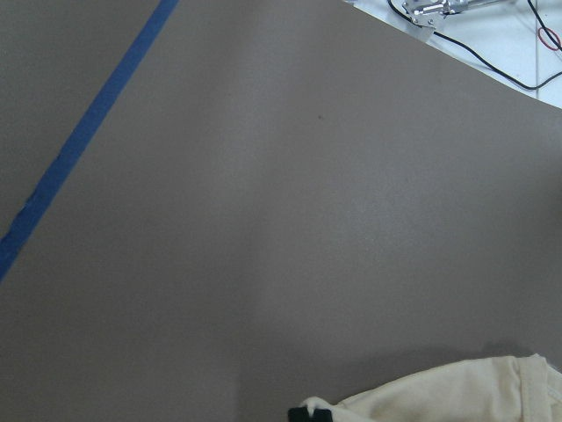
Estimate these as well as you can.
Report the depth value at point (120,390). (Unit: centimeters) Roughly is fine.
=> 18 centimeters from the camera.
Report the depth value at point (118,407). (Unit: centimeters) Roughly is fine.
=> 18 centimeters from the camera.
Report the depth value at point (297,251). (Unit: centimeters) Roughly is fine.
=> 23 centimeters from the camera.
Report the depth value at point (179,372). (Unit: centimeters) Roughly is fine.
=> 19 centimeters from the camera.
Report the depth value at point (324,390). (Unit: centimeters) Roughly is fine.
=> 21 centimeters from the camera.
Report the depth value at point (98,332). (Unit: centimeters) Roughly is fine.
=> 19 centimeters from the camera.
